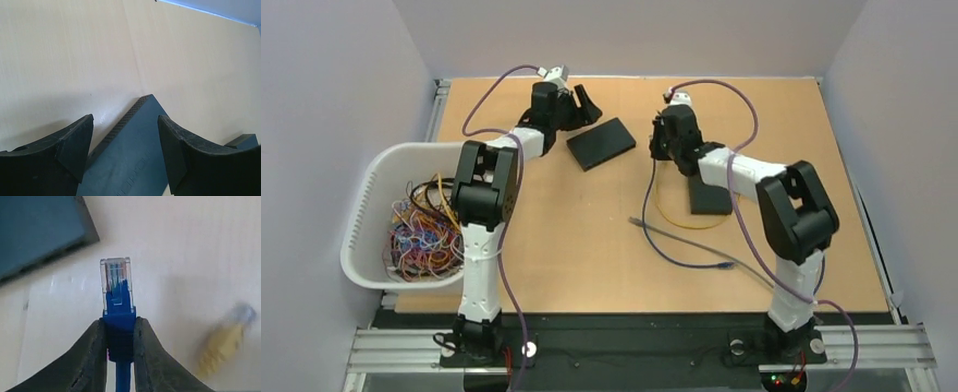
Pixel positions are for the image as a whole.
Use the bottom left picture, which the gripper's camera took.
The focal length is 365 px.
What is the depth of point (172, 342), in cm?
21.1
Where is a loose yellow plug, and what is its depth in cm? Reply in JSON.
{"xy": [226, 338], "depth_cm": 19.1}
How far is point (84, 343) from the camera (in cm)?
11.4
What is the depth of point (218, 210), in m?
0.21
